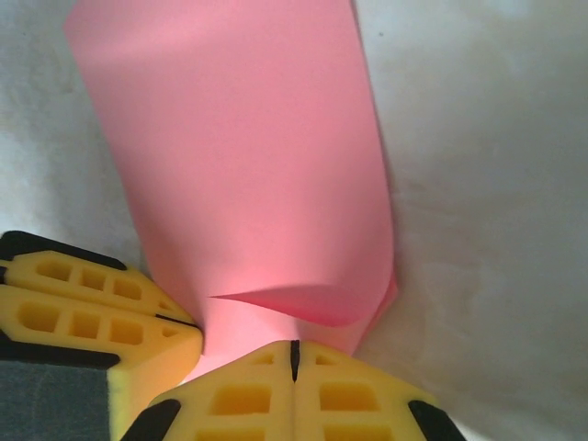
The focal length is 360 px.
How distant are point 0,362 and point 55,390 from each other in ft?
0.051

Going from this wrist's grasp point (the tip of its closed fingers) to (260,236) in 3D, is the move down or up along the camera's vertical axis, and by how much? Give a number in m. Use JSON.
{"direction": "up", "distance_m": 0.032}

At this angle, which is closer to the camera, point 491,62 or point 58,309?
point 491,62

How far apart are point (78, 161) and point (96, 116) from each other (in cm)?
2.7

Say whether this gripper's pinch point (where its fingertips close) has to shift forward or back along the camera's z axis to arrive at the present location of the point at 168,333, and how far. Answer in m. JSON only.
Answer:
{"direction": "forward", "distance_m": 0.029}

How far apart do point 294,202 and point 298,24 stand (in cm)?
4.3

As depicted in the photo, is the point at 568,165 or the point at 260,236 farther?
the point at 260,236

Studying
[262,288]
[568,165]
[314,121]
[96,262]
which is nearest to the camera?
[568,165]

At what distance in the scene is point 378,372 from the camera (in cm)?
7.3

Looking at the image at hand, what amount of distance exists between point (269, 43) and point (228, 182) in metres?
0.040

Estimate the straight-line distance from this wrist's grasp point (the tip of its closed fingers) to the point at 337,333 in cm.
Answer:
1.4

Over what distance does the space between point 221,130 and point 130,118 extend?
0.144 feet

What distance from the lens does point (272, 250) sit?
105mm

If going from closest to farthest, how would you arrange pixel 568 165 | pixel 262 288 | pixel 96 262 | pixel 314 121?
pixel 568 165
pixel 314 121
pixel 262 288
pixel 96 262

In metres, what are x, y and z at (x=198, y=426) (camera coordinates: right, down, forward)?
(-0.015, 0.032, 0.057)

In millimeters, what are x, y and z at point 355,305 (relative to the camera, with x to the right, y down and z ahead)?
(16, 21, 94)

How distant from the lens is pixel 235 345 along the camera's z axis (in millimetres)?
124

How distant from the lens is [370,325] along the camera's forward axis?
93mm

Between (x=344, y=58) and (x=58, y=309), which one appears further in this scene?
(x=58, y=309)

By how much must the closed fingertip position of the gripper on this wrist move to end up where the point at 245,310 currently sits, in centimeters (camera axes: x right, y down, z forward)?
(-1.6, -0.7, 2.4)

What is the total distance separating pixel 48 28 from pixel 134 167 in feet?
0.228

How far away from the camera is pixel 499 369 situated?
78mm

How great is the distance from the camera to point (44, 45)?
5.75 inches

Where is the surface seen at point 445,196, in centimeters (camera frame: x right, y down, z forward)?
(3.2, -0.6, 7.6)

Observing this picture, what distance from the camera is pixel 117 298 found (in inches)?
4.77

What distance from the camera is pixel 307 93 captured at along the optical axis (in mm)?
87

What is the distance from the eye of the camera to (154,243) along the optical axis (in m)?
0.136
